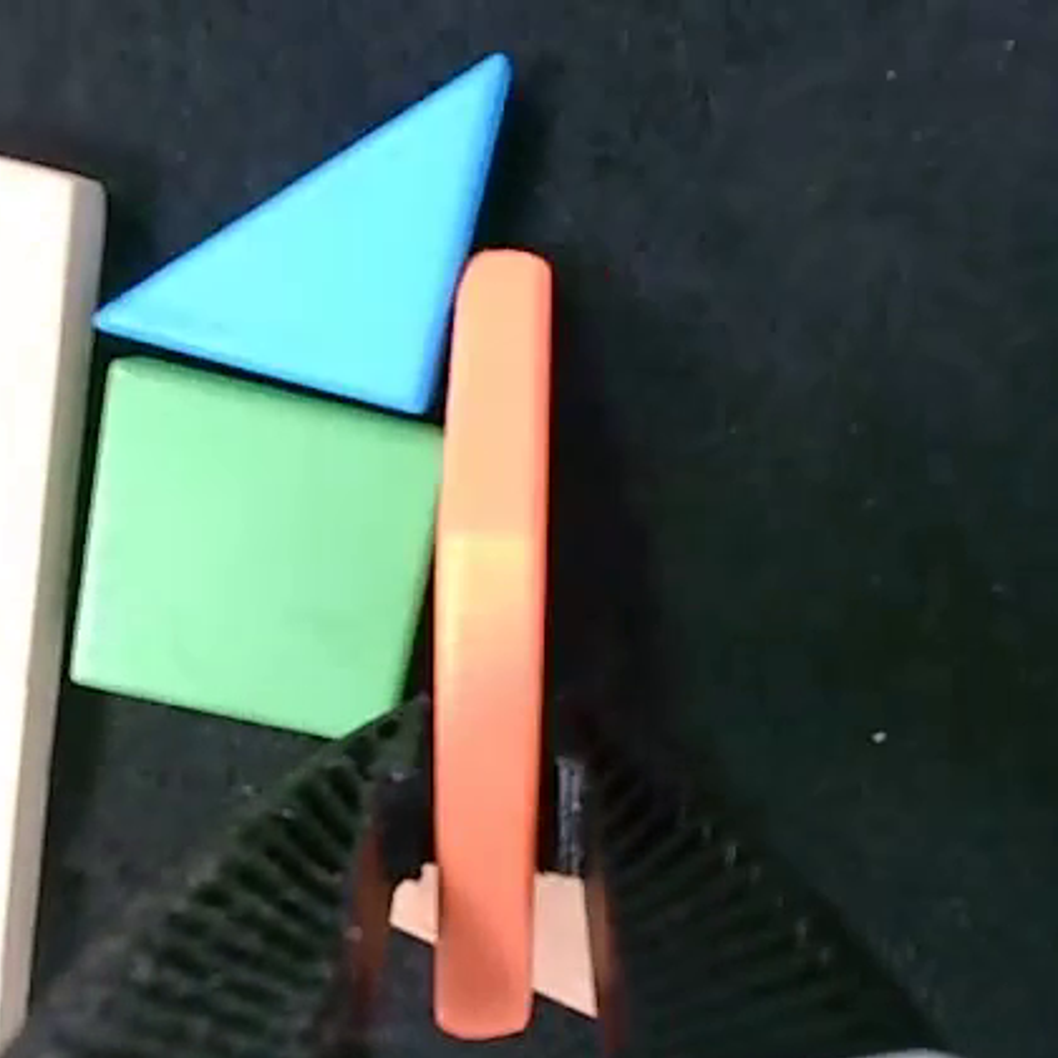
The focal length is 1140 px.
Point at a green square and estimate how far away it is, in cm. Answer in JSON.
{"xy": [265, 517], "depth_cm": 12.4}
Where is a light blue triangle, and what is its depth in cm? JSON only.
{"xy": [321, 290], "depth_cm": 11.6}
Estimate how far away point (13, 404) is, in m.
0.122
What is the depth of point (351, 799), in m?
0.112
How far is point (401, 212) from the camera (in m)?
0.113
